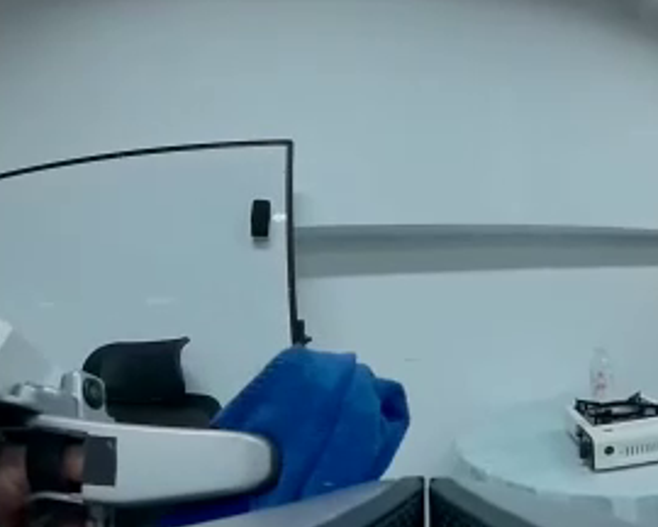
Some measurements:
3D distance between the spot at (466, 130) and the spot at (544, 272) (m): 0.7
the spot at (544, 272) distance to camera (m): 1.4
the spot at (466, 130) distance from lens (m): 1.4
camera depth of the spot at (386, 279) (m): 1.4
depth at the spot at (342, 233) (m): 1.4
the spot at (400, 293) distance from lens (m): 1.4
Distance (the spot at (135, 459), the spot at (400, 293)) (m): 1.3
